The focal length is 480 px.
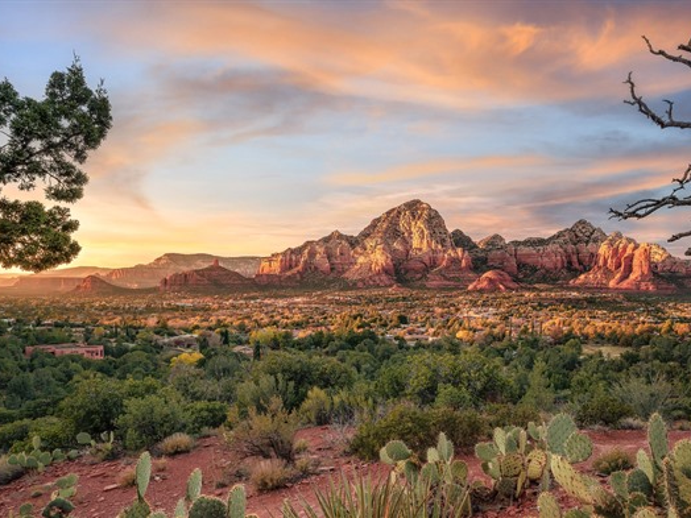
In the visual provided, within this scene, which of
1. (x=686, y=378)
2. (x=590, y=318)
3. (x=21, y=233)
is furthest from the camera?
(x=590, y=318)

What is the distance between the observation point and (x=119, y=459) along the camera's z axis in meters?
11.1

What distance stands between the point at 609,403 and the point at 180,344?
41742 mm

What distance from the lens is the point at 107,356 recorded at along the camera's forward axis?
3724 centimetres

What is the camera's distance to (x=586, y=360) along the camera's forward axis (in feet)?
91.8

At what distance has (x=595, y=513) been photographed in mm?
2815

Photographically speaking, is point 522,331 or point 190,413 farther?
point 522,331

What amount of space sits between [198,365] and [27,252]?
69.5 feet

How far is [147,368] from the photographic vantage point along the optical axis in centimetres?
3053

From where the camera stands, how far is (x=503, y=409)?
33.9 feet

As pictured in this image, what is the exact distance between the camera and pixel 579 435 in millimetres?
4007

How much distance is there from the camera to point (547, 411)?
13.0 metres

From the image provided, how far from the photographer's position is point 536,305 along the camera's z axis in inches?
2646

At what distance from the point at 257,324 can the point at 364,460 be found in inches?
2198

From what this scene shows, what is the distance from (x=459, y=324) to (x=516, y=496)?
48.3 metres

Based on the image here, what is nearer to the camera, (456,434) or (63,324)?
(456,434)

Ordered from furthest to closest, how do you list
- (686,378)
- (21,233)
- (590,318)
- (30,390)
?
(590,318) > (30,390) > (686,378) > (21,233)

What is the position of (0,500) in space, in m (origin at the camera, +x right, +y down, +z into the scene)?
(-6.18, 4.35, 9.27)

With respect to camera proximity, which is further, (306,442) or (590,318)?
(590,318)

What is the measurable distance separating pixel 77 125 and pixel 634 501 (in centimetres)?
1286

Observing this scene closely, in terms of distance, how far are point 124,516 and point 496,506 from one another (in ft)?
12.2

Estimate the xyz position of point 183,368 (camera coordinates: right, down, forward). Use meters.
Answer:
(-8.31, 5.69, 25.94)

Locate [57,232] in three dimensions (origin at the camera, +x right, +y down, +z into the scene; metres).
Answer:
(-6.27, -0.58, 11.16)
